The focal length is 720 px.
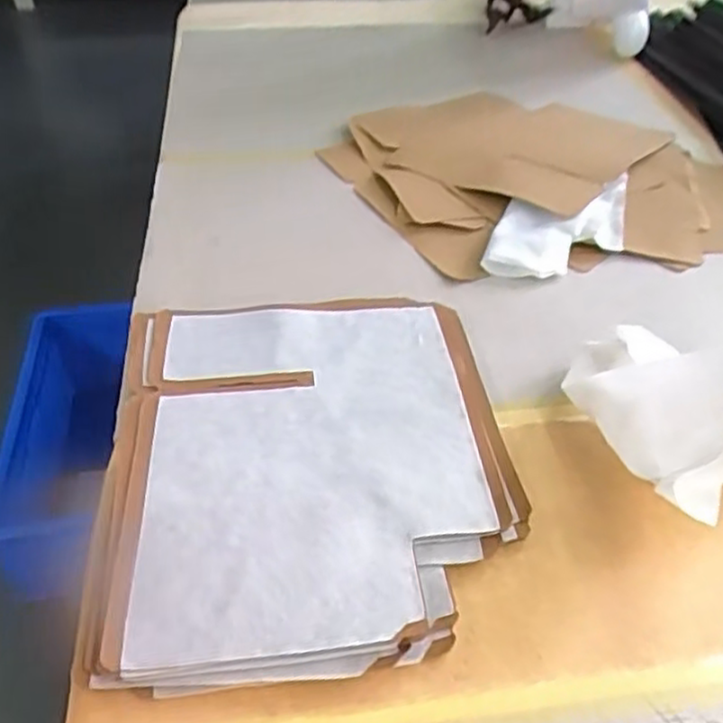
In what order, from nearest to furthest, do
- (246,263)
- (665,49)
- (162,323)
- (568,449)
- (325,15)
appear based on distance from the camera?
(568,449)
(162,323)
(246,263)
(665,49)
(325,15)

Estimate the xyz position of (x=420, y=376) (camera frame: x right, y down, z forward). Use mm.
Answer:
(36, 9, 443)

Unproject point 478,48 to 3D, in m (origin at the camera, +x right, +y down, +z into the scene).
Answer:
(0.148, -0.397, 0.909)

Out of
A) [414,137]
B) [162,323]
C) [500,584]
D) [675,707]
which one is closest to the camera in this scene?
[675,707]

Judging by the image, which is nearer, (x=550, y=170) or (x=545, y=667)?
(x=545, y=667)

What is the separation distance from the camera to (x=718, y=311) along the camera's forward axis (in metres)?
0.521

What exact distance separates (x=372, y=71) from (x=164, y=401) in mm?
626

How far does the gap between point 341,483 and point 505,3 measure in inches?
31.65

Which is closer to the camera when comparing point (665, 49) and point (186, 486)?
point (186, 486)

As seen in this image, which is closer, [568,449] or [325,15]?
[568,449]

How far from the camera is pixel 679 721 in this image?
0.306m

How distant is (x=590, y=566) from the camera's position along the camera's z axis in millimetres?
364

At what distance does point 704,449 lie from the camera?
0.365 m

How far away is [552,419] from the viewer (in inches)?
17.16

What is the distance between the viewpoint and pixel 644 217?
60.2cm

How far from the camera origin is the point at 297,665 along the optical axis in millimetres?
310

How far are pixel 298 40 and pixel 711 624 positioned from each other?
2.577 feet

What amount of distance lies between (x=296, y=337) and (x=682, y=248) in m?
0.325

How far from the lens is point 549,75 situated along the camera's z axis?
2.801ft

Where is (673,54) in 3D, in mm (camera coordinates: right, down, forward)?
(361, -356, 828)

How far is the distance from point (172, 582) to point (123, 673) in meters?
0.045

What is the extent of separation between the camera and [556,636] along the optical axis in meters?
0.335

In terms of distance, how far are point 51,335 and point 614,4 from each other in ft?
3.422
